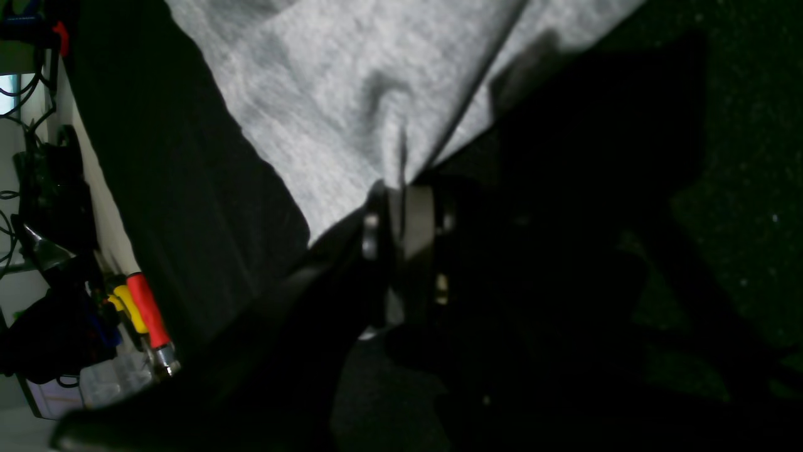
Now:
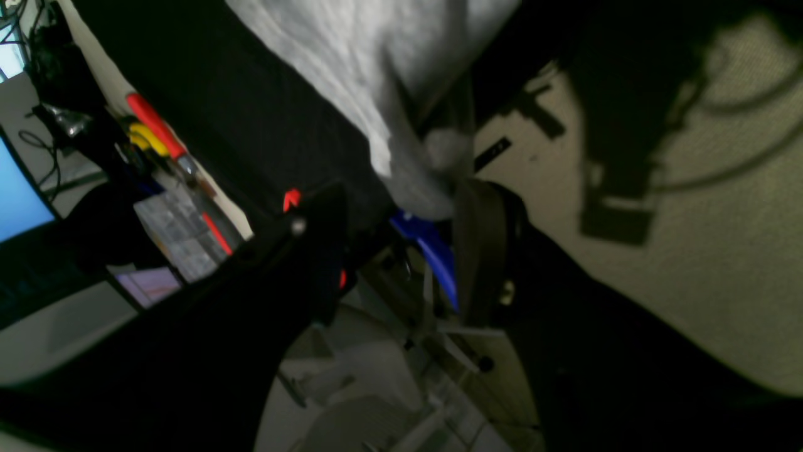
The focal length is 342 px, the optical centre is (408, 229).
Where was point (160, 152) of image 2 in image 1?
[138, 327]
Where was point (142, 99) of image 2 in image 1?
[145, 284]
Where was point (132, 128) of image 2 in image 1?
[116, 291]
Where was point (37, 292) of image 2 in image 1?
out of view
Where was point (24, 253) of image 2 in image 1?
out of view
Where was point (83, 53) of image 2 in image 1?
[91, 197]
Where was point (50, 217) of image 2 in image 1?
out of view
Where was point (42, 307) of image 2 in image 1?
out of view
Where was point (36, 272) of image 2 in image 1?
out of view
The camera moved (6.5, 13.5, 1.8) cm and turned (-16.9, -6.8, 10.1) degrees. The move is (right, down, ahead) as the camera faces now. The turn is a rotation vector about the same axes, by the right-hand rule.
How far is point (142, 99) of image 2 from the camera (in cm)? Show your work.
Same point in image 1: (145, 284)
Lens distortion: small
With the camera's turn undone = (145, 284) rotated by (16.9, 6.8, -10.1) degrees = (213, 220)
Shift in y = 220 - 99 = 121 px
Pixels from centre = 220 - 229 = -9 px
Depth = (focal length · move down - pixels from centre · move ahead) / shift = (342 · 13.5 - (-9) · 1.8) / 121 = (4617 - (-16.2)) / 121 = 4633.2 / 121 = 38.3 cm
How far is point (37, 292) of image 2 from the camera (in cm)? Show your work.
Same point in image 1: out of view, so can't triangulate
Estimated depth ≈ 96.5 cm
